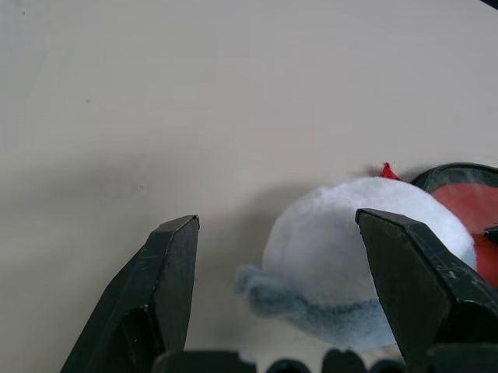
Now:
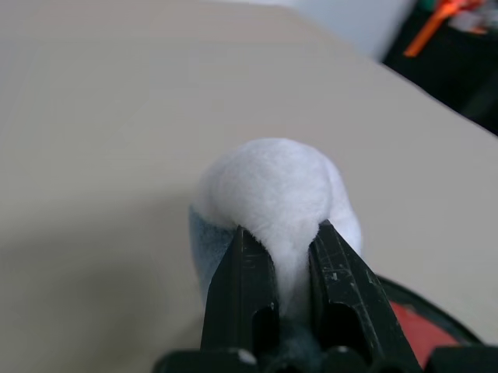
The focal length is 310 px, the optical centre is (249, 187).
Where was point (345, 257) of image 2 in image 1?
on the gripper
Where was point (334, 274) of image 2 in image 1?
on the gripper
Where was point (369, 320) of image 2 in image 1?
on the gripper
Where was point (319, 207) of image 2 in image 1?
moved
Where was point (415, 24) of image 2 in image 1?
out of view
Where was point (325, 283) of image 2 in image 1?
on the gripper
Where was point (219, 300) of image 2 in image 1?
on the gripper
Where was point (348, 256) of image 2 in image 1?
on the gripper
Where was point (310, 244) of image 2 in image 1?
on the gripper
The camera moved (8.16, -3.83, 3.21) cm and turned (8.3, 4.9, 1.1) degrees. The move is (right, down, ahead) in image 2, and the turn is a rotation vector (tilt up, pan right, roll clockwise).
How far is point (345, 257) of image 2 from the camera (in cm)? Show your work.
In image 1: it moves with the camera, so can't triangulate
Estimated depth ≈ 6.9 cm
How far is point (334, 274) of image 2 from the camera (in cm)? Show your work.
In image 1: it moves with the camera, so can't triangulate
Estimated depth ≈ 6.5 cm
